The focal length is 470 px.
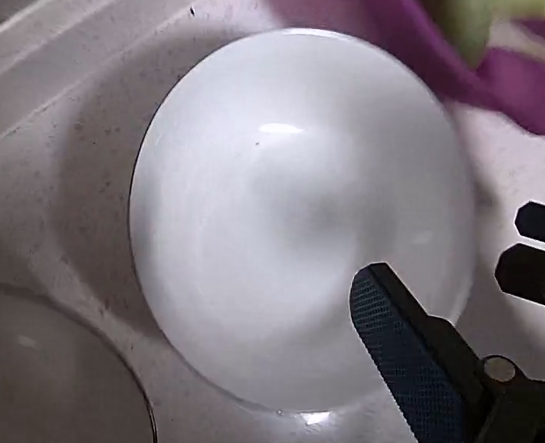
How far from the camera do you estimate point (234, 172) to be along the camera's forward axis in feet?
0.756

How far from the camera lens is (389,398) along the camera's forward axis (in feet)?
0.845

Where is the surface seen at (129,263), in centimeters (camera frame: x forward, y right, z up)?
(21.4, -6.6, -2.1)

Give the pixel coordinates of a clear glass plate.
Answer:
[21,433]

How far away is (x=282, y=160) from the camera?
0.239 metres

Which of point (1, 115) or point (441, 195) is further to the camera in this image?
point (441, 195)

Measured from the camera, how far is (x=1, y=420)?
0.184 metres

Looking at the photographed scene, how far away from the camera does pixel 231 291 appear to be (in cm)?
22.8

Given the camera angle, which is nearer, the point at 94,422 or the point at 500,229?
the point at 94,422

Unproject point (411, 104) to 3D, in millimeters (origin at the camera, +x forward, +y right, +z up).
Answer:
(255, 81, 62)

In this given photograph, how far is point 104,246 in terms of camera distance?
208mm

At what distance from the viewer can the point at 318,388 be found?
24.1 cm

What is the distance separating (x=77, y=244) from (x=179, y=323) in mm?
60

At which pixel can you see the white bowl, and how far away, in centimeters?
(297, 211), 24.2 centimeters

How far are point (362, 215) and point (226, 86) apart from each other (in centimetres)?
10.0

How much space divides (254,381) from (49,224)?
0.412ft

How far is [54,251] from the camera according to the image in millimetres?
198

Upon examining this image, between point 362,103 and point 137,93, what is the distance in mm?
120
